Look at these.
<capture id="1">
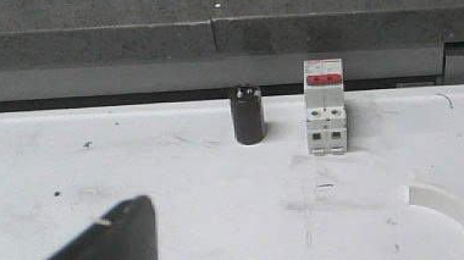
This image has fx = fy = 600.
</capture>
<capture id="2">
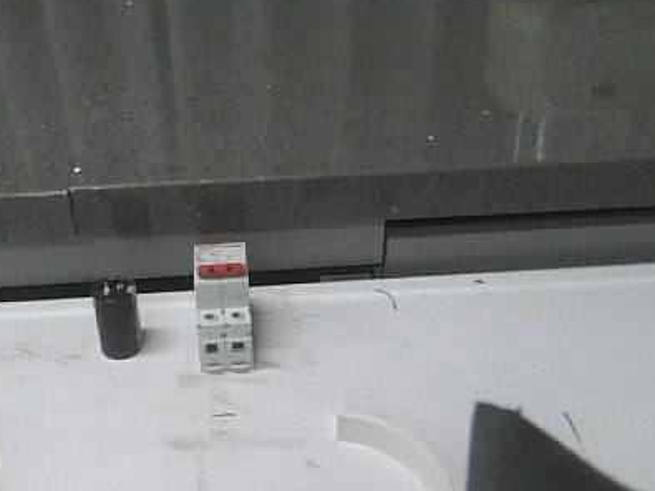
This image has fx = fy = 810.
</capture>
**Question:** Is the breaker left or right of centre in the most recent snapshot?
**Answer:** left

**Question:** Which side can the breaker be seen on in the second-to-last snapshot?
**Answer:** right

